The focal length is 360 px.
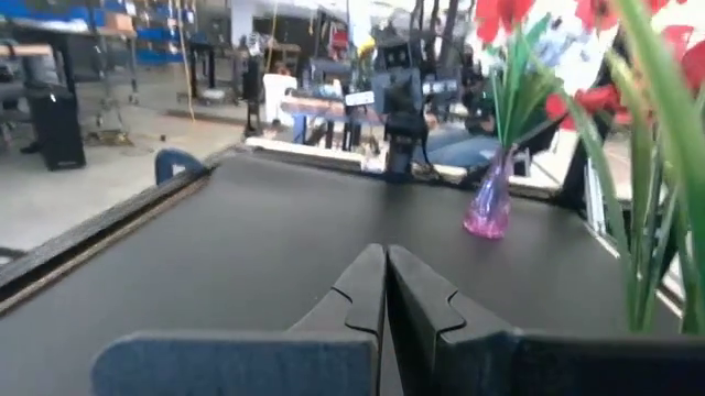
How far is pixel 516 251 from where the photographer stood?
0.53 m

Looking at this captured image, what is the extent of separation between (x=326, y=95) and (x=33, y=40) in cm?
319.6

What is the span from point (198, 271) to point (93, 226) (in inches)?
6.38

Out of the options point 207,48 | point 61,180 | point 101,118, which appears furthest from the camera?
point 207,48

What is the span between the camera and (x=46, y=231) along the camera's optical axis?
2.00 meters

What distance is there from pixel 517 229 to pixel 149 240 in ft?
1.84

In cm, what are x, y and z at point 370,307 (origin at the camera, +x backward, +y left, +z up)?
(-6.7, -0.3, -2.0)

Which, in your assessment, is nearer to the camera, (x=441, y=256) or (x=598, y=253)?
(x=441, y=256)

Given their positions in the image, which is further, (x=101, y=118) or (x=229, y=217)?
(x=101, y=118)

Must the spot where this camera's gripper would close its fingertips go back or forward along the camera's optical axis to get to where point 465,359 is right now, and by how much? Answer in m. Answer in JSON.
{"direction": "back", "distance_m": 0.061}

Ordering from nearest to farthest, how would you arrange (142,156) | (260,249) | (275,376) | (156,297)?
(275,376)
(156,297)
(260,249)
(142,156)

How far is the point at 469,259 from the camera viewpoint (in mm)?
500

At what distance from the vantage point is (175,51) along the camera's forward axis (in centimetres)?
493.2

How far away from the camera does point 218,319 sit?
34.6 centimetres

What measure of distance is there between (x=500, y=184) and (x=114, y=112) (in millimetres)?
5113

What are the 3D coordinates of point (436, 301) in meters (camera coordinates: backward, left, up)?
(-0.069, -0.016, -0.020)

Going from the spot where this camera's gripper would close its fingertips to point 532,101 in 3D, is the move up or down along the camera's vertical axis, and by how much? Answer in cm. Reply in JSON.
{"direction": "up", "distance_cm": 16.0}

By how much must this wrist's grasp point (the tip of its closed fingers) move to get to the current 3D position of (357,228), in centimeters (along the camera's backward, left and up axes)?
(-44.0, 0.6, -2.3)

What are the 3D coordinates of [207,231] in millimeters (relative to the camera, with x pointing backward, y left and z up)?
(-493, 204, -42)

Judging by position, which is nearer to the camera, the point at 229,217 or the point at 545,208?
the point at 229,217

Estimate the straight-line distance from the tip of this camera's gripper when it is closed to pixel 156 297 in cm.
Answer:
34.2

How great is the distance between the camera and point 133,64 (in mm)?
4796

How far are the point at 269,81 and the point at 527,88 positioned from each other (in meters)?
4.45

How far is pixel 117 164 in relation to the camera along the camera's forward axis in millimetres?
3065

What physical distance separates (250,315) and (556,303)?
0.35 metres

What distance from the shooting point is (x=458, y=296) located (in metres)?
0.07

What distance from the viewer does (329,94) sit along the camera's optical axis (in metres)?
1.98
